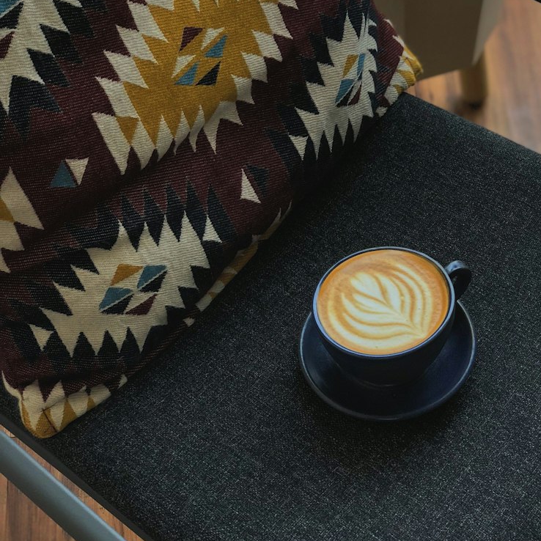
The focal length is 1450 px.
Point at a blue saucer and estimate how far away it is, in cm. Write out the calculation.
Position in the image: (392, 394)
Opposite edges: (308, 383), (470, 369)
Size in the image = sqrt((470 - 308)**2 + (383 - 369)**2) = 163 px
Real size ~ 13.9 cm
Distance = focal length * real size / size in the image = 1450 * 13.9 / 163 = 123.7 cm
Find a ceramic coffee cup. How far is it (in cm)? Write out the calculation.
Position in the image: (372, 295)
Opposite edges: (325, 345), (469, 269)
Size in the image = sqrt((469 - 325)**2 + (345 - 269)**2) = 163 px
Real size ~ 13.5 cm
Distance = focal length * real size / size in the image = 1450 * 13.5 / 163 = 120.1 cm
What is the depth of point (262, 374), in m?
1.263
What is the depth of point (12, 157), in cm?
114.5
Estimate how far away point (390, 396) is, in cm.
122.9
